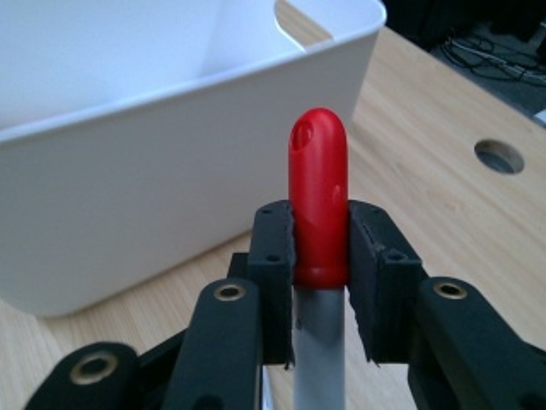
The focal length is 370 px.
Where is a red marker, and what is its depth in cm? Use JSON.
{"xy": [316, 146], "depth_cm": 9.4}
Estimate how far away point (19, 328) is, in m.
0.23
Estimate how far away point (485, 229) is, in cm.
30.8
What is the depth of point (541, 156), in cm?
37.3
